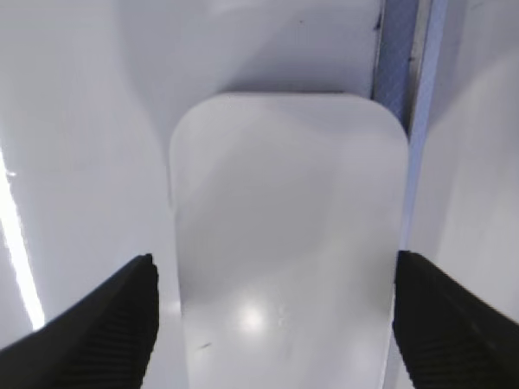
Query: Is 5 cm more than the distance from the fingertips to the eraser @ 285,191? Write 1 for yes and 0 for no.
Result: 1
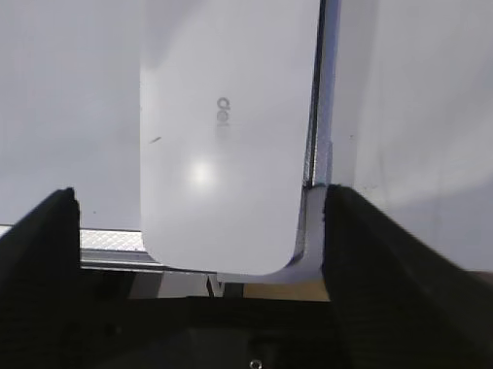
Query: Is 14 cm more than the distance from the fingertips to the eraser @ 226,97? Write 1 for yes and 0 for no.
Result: 1
